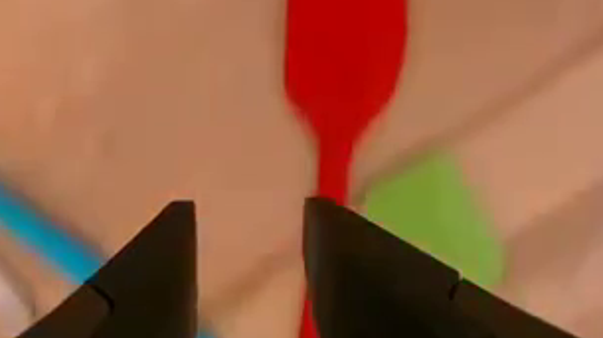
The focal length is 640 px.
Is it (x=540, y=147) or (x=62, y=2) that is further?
(x=540, y=147)

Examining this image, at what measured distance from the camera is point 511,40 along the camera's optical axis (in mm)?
232

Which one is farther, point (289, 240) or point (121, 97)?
point (289, 240)

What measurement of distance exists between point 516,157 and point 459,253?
4.4 centimetres

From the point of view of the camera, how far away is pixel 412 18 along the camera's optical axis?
22.7 cm

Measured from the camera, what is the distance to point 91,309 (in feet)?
0.22

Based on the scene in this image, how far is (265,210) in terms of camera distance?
258 millimetres

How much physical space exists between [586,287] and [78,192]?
0.671 feet

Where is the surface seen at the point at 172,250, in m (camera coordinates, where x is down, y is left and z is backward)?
(0.011, 0.017, -0.083)

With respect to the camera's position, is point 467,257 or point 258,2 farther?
point 467,257

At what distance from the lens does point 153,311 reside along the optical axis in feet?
0.22

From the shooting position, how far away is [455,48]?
23.2 centimetres

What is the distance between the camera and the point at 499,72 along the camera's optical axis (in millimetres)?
237

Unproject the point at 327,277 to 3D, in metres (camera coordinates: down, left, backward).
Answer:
(0.015, -0.003, -0.095)

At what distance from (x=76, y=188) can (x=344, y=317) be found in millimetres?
189

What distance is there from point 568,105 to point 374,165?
6.9cm

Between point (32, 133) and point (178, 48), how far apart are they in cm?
7.0

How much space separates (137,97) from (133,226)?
0.06 m

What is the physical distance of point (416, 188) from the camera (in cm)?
25.4

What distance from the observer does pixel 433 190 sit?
25.4 cm

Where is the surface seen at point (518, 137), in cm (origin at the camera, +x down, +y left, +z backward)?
(-1.2, -7.7, -24.9)
